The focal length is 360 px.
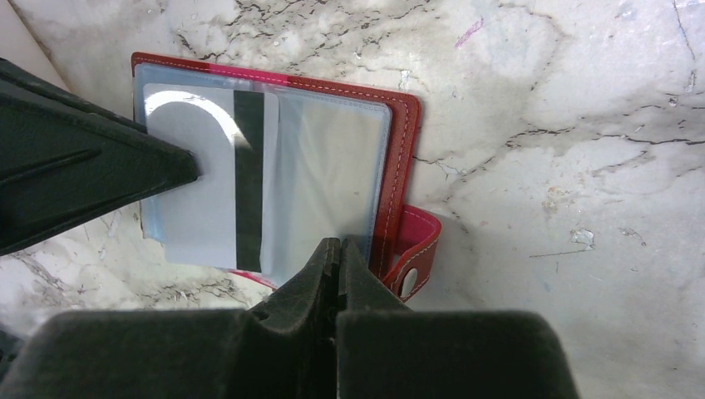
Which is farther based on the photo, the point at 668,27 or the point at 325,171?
the point at 325,171

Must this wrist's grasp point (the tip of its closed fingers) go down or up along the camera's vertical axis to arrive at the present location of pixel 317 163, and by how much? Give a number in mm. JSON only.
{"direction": "up", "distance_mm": 34}

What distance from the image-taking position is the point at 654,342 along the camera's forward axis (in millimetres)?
115

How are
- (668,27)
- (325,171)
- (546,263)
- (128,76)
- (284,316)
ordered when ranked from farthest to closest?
(128,76) → (325,171) → (546,263) → (668,27) → (284,316)

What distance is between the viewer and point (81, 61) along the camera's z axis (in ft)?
0.694

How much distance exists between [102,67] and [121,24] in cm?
3.1

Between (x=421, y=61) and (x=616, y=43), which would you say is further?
(x=421, y=61)

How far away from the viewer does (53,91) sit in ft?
0.443

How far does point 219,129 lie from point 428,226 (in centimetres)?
9.8

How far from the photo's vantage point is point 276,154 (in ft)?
0.503

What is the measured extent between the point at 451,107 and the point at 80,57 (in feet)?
0.726

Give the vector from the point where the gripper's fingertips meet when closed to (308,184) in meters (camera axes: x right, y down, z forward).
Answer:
(-0.014, -0.026, 0.002)

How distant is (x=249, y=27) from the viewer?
154 mm

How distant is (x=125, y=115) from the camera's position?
0.205m

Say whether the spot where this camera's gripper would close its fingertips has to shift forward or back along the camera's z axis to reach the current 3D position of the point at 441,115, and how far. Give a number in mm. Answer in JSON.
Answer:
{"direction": "back", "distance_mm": 22}

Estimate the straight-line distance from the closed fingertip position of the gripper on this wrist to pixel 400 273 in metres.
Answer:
0.038

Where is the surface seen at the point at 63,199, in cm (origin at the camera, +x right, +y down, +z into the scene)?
(-11.2, -0.1, 13.7)

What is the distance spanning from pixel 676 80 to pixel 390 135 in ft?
0.274

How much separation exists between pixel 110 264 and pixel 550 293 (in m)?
0.274

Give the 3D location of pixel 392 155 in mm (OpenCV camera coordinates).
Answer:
(14, -17, 135)

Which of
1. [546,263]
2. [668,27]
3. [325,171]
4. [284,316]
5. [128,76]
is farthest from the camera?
[128,76]

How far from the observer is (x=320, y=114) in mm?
141

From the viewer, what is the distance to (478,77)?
0.119m

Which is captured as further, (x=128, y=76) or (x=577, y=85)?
(x=128, y=76)

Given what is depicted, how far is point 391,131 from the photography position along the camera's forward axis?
13.3 centimetres

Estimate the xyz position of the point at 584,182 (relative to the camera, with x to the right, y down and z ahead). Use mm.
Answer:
(73, -6, 113)

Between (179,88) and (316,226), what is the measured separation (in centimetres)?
8.6
